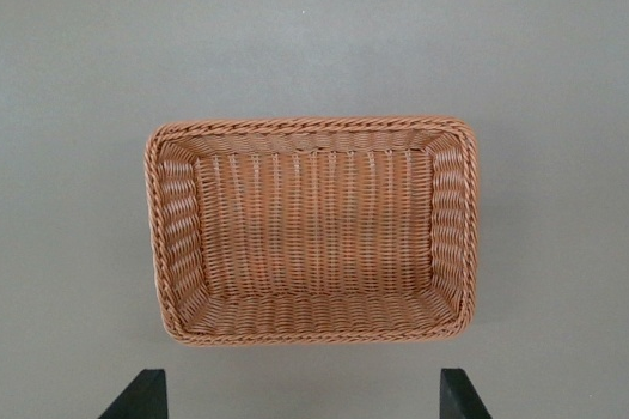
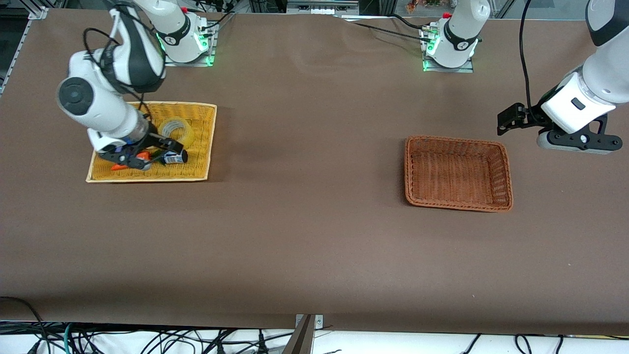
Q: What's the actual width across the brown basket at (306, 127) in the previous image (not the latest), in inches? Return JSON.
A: {"result_in": 9.5}
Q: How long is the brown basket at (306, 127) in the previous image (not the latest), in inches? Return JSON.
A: {"result_in": 13.4}
